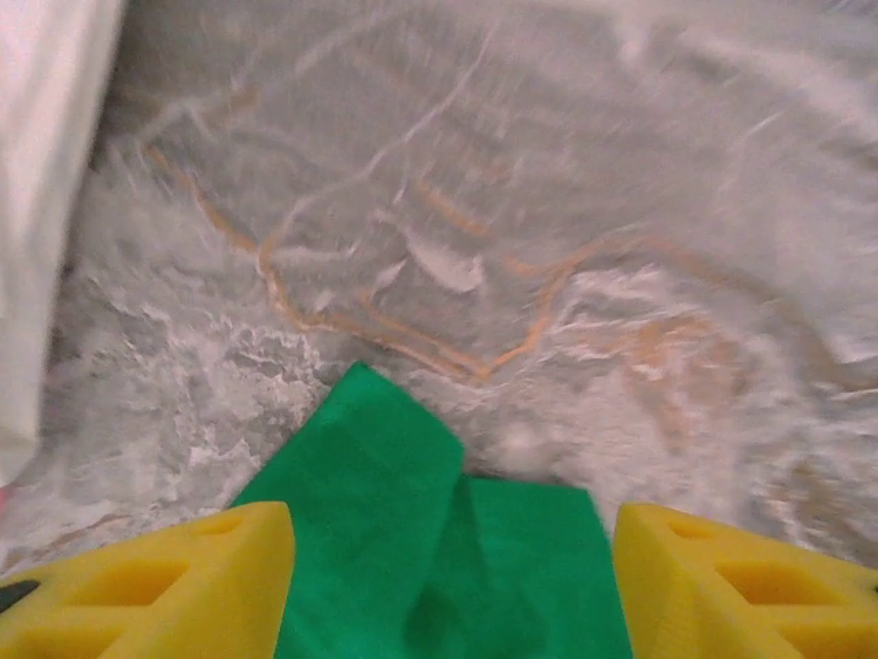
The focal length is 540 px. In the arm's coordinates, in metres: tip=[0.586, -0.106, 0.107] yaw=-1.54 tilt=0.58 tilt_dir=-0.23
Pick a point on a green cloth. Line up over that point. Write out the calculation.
Green cloth: pixel (425, 559)
Where the gripper would land: (414, 472)
Error right in the image ~ 0.003 m
Error up in the image ~ -0.026 m
Image right, in the arm's axes = (cos(yaw), sin(yaw)) = (cos(-1.54), sin(-1.54)) = (0.031, -1.000)
Image up, in the arm's axes = (-sin(yaw), cos(yaw)) = (1.000, 0.031)
Move = error right * image right + error up * image up = 0.003 * (0.031, -1.000) + (-0.026) * (1.000, 0.031) = (-0.026, -0.004) m
Target = tip + move = (0.586, -0.106) + (-0.026, -0.004) = (0.560, -0.110) m
Length of the move = sqrt((-0.026)**2 + (-0.004)**2) = 0.026 m
Lined up to begin with (within 0.02 m)? 0.026 >= 0.02, so no
